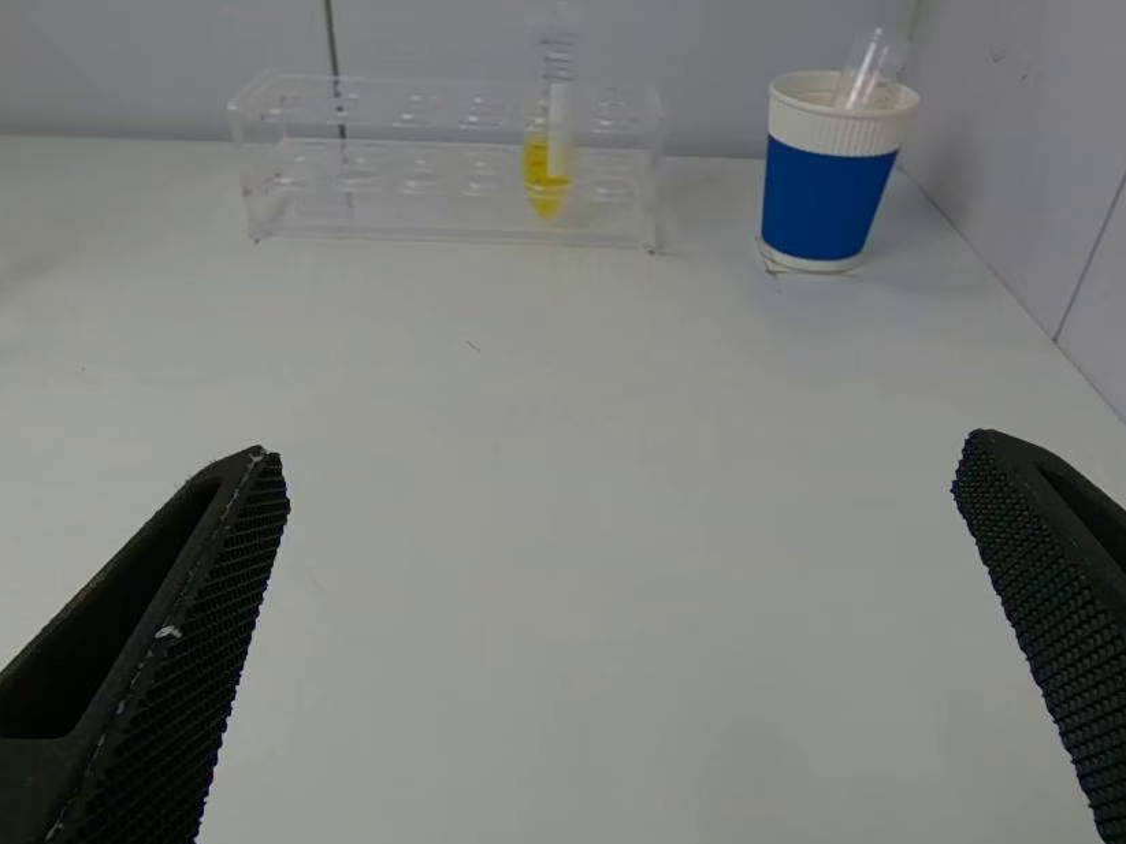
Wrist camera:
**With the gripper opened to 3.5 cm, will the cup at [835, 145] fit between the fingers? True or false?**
false

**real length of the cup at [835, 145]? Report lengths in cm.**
approx. 9.0 cm

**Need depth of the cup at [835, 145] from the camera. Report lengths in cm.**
approx. 45.1 cm

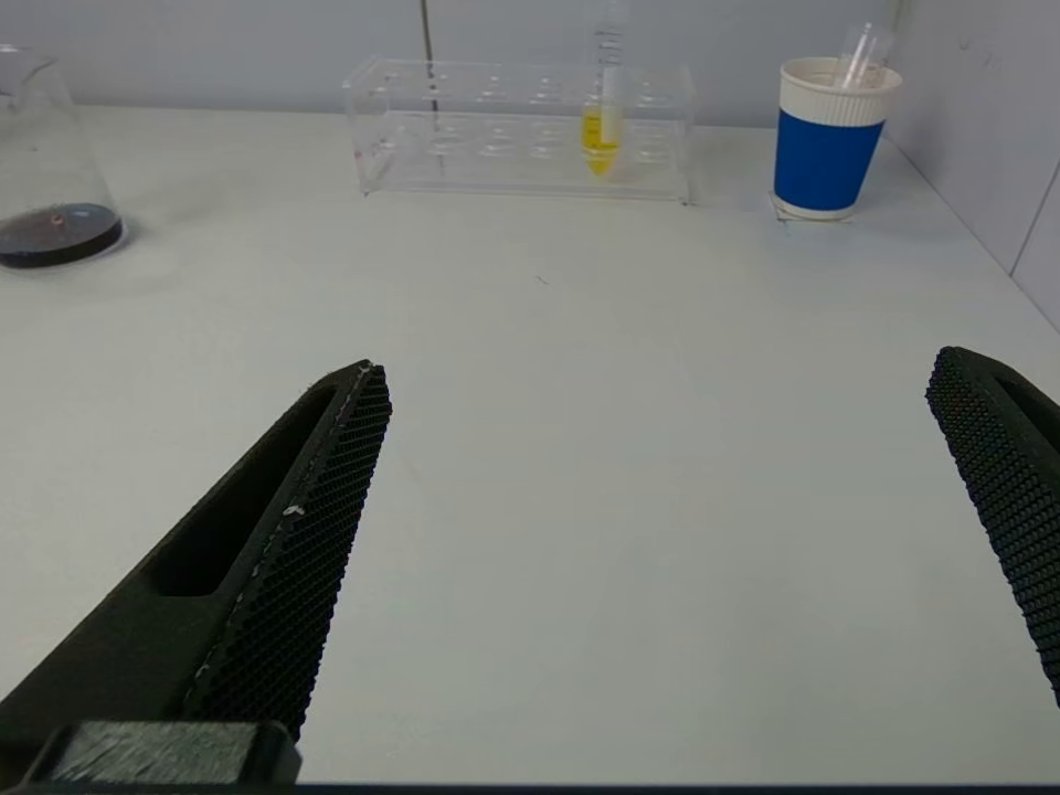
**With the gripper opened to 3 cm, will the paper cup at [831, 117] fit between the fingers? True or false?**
false

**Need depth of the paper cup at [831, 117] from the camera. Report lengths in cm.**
approx. 45.0 cm

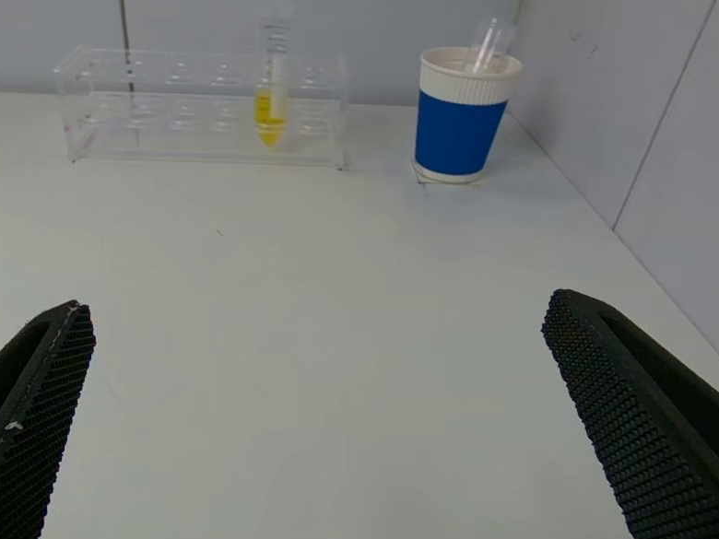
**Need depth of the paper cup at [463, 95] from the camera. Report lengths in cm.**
approx. 44.9 cm

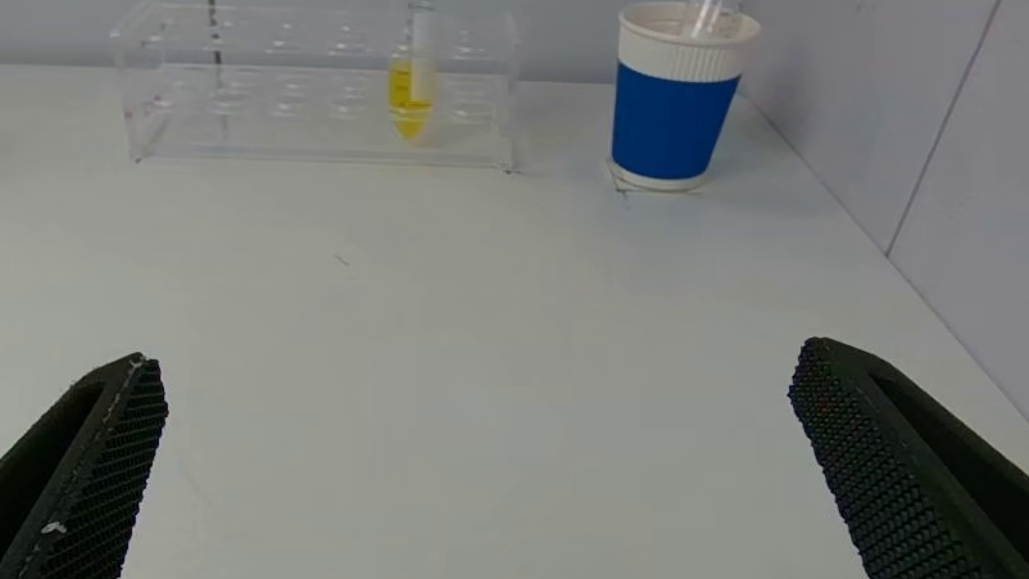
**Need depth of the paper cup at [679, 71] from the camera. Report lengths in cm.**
approx. 45.0 cm

